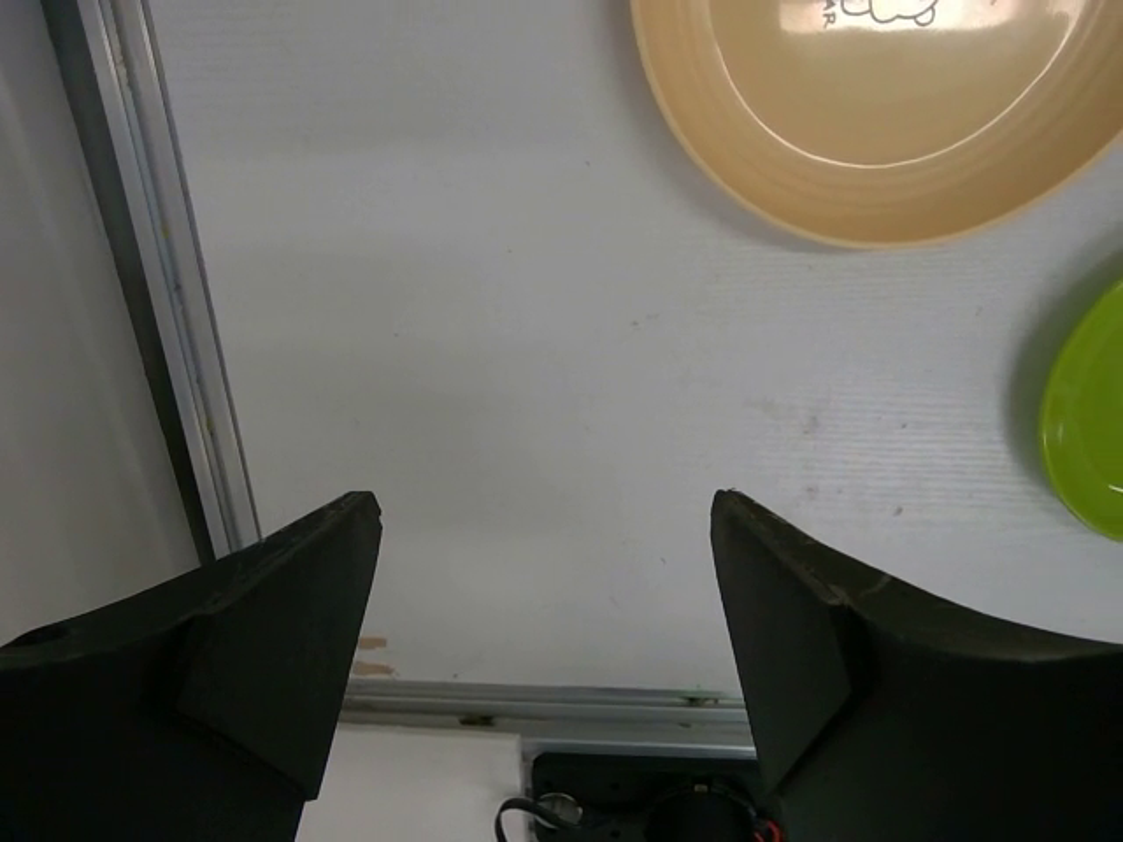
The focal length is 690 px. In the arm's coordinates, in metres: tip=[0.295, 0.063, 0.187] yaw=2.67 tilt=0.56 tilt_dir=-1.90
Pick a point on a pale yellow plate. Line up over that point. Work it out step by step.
Pale yellow plate: pixel (864, 121)
Spot straight below the gripper: (588, 341)
Gap right in the image ≈ 0.108 m
Gap up in the image ≈ 0.091 m
Image right, in the arm's axes = (cos(yaw), sin(yaw)) = (cos(2.67), sin(2.67)) = (-0.891, 0.454)
Image up, in the arm's axes = (-sin(yaw), cos(yaw)) = (-0.454, -0.891)
Move = gap right * image right + gap up * image up = 0.108 * (-0.891, 0.454) + 0.091 * (-0.454, -0.891) = (-0.138, -0.032) m
New position = tip + move = (0.295, 0.063) + (-0.138, -0.032) = (0.157, 0.031) m
Length of the move = sqrt((-0.138)^2 + (-0.032)^2) = 0.142 m
Lined up before moving (within 0.02 m)? 0.142 >= 0.02, so no
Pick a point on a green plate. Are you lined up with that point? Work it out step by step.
Green plate: pixel (1081, 407)
Spot straight below the gripper: (588, 341)
Gap right in the image ≈ 0.216 m
Gap up in the image ≈ -0.025 m
Image right, in the arm's axes = (cos(yaw), sin(yaw)) = (cos(2.67), sin(2.67)) = (-0.891, 0.454)
Image up, in the arm's axes = (-sin(yaw), cos(yaw)) = (-0.454, -0.891)
Move = gap right * image right + gap up * image up = 0.216 * (-0.891, 0.454) + (-0.025) * (-0.454, -0.891) = (-0.181, 0.120) m
New position = tip + move = (0.295, 0.063) + (-0.181, 0.120) = (0.114, 0.183) m
Length of the move = sqrt((-0.181)^2 + 0.120^2) = 0.217 m
Lined up (within 0.02 m)? 0.217 >= 0.02, so no
